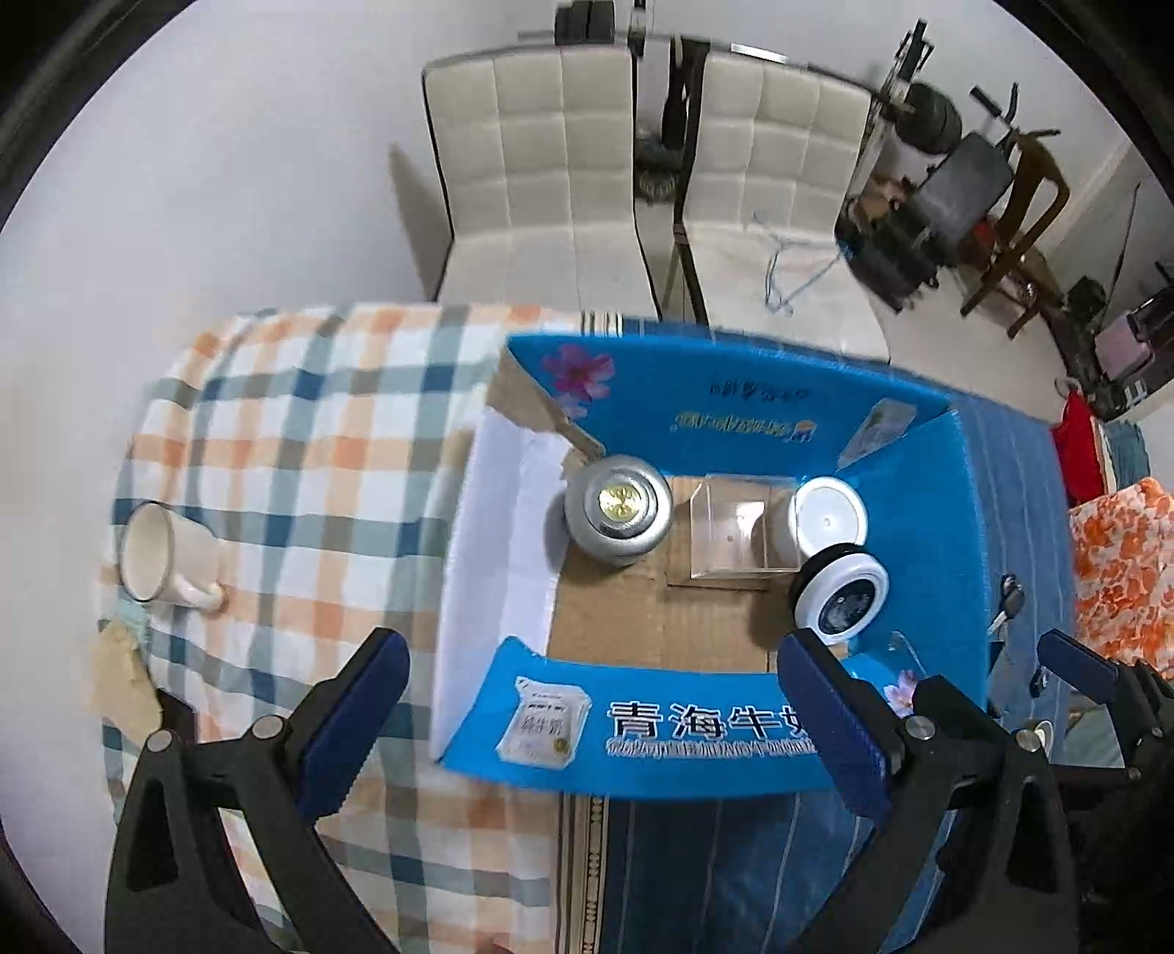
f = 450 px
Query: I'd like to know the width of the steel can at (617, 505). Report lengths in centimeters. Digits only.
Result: 7.0
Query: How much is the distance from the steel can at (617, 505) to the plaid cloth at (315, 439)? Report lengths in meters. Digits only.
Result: 0.280
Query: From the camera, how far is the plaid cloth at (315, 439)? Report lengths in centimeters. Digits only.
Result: 35.0
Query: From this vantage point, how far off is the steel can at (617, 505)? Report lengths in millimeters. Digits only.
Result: 279
